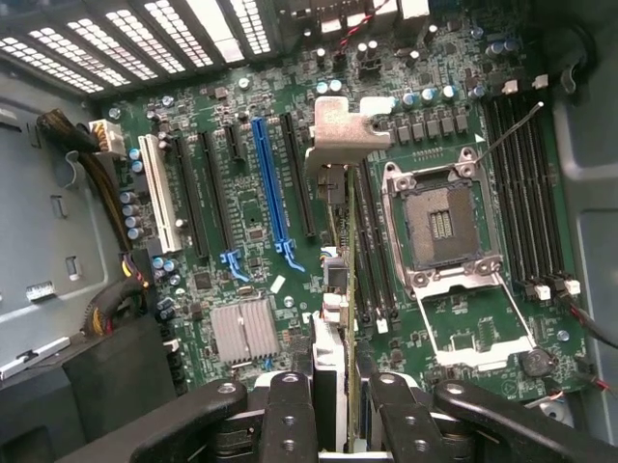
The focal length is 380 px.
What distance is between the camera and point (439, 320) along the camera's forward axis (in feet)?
0.929

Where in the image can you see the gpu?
(333, 251)

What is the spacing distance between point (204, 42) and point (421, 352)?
261 mm

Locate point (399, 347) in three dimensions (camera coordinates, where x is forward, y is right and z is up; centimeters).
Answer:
(28.6, 6.9, -8.4)

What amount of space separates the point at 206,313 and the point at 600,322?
284 millimetres

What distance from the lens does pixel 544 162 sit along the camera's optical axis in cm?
26.8

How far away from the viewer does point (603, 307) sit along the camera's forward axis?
0.258 metres

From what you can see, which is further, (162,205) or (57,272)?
(162,205)

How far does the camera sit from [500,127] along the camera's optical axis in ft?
0.890

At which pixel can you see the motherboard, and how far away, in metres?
(241, 193), 0.283 metres

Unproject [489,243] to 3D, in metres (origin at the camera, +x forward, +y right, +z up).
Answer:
(0.276, 0.132, -0.005)

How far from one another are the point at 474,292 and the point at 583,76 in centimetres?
15.8

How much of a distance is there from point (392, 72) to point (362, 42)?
30 mm

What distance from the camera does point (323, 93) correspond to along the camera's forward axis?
0.271 m

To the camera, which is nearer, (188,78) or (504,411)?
(504,411)

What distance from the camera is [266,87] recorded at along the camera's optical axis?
0.277 m

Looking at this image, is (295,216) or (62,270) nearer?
(62,270)

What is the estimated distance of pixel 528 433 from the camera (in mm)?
85

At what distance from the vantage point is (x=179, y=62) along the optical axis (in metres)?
0.251
